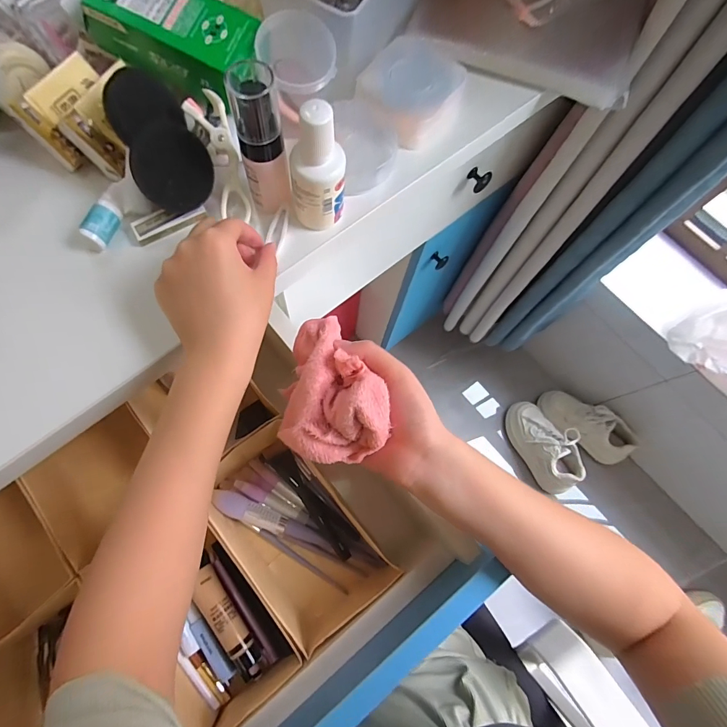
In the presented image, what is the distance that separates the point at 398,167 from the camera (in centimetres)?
36.8

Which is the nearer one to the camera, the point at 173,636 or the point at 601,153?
the point at 173,636

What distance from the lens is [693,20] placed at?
40.9cm

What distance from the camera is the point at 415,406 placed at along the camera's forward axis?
0.262 m

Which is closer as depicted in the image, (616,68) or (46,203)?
(46,203)

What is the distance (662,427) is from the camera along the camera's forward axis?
982 millimetres

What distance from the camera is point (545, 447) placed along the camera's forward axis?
99.5 cm

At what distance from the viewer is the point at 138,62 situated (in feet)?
1.032

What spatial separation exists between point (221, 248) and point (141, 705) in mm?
270

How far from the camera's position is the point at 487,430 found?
2.205 metres

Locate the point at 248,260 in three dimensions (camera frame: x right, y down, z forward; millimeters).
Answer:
(-97, -82, 312)

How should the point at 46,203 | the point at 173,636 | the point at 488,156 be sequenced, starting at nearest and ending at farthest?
the point at 173,636 → the point at 46,203 → the point at 488,156

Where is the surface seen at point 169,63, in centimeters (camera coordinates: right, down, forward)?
(-15.8, -23.7, 31.2)

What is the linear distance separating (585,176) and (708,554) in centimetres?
106.2

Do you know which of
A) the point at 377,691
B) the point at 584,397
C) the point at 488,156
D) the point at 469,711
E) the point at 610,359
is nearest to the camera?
the point at 377,691

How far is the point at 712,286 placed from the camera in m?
0.862

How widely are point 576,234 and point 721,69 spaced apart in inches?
9.08

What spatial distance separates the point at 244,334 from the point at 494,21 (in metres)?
0.422

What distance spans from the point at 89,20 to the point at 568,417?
1147mm

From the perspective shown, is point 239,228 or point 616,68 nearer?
point 239,228

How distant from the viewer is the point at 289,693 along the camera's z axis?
28.6cm

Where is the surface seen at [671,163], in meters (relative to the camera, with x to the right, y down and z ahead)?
(0.357, -0.231, 0.505)

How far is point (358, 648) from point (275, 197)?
388mm
